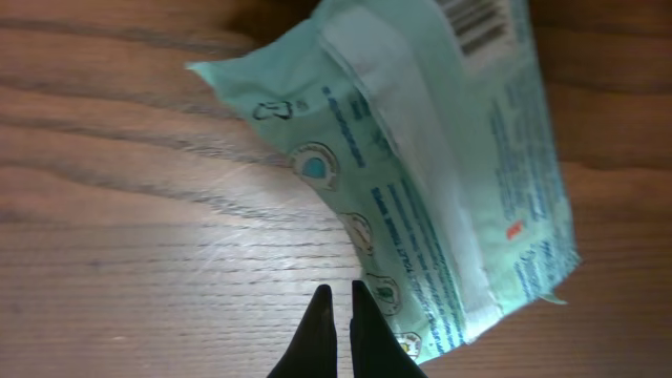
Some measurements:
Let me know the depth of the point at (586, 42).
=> 10.5 centimeters
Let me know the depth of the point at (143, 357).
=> 14.2 centimeters
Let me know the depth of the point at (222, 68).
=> 8.7 centimeters
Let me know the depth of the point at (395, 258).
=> 9.0 centimeters
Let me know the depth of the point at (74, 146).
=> 10.7 centimeters
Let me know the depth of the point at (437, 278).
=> 9.3 centimeters
